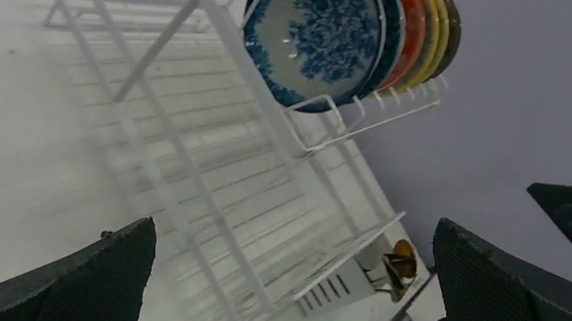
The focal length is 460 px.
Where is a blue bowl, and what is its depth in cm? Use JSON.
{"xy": [312, 31], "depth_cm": 37.0}
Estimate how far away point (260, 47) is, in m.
0.373
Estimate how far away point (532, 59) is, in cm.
73.3
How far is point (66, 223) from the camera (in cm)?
43.3
